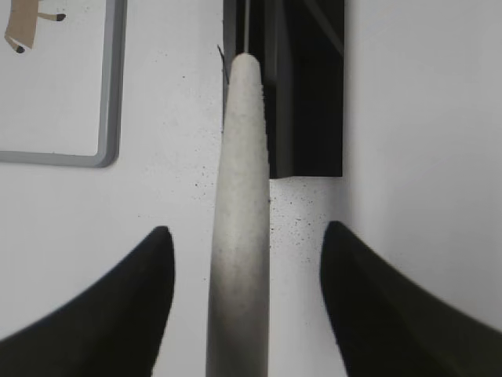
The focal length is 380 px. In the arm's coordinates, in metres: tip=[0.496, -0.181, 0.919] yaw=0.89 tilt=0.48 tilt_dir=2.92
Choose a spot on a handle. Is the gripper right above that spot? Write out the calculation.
Handle: pixel (241, 197)
Where the gripper would land: (248, 254)
Error right in the picture ≈ 0.000 m
Error up in the picture ≈ 0.018 m
Picture right, in the arm's axes = (cos(yaw), sin(yaw)) = (cos(0.89), sin(0.89)) = (0.629, 0.777)
Picture up, in the arm's axes = (-sin(yaw), cos(yaw)) = (-0.777, 0.629)
Move = error right × picture right + error up × picture up = 0.000 × (0.629, 0.777) + 0.018 × (-0.777, 0.629) = (-0.014, 0.011) m
New position = tip + move = (0.496, -0.181) + (-0.014, 0.011) = (0.482, -0.170) m
Distance to move = √((-0.014)² + 0.011²) = 0.018 m
Lined up (within 0.02 m)? 0.018 < 0.02, so yes
